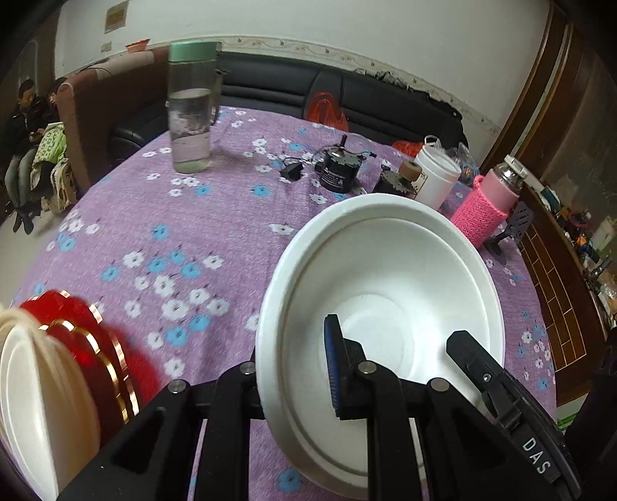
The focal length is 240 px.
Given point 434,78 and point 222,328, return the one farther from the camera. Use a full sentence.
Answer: Between point 434,78 and point 222,328, the greater distance from the camera belongs to point 434,78.
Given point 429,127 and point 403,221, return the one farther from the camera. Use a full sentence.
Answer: Between point 429,127 and point 403,221, the greater distance from the camera belongs to point 429,127.
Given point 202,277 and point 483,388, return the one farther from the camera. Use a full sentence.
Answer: Between point 202,277 and point 483,388, the greater distance from the camera belongs to point 202,277.
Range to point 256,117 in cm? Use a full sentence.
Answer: Along the camera's viewing axis, point 256,117 is 49.7 cm out.
